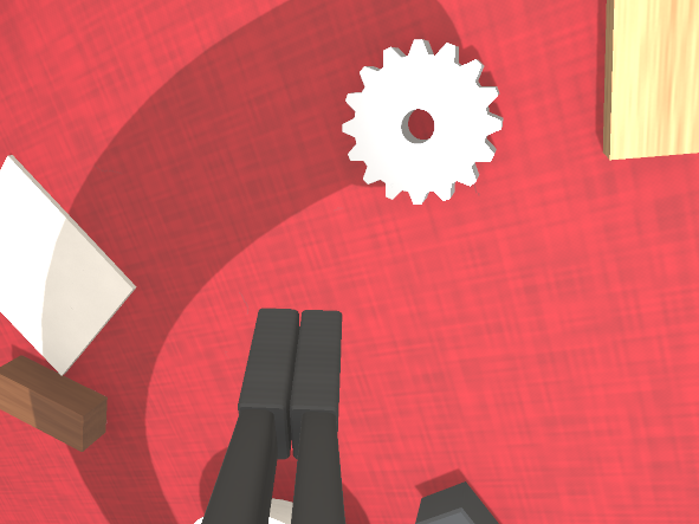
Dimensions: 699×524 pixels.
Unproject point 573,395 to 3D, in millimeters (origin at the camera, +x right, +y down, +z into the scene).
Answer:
(96, 57, 218)

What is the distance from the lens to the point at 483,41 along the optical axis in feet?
0.602

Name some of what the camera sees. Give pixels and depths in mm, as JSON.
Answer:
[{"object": "tile", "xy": [41, 267], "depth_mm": 292}, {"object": "block", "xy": [660, 68], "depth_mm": 155}, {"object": "gear", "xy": [450, 114], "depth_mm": 183}]

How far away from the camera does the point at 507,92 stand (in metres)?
0.187

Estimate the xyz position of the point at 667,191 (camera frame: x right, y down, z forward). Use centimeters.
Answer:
(11.3, -2.5, 18.1)

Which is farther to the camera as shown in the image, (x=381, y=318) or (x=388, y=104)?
(x=381, y=318)

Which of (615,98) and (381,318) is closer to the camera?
(615,98)

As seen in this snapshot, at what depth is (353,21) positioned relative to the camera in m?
0.195

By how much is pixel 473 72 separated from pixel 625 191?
0.230 ft

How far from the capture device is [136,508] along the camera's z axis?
0.347 metres

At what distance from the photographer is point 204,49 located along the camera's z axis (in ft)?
0.715

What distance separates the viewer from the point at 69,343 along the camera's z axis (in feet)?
1.006

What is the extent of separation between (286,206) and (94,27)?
0.122 meters

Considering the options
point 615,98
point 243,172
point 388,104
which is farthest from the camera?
point 243,172

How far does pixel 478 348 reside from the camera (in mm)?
225

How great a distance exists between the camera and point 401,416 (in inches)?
9.86

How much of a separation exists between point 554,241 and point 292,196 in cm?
11.2

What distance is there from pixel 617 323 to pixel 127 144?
236mm
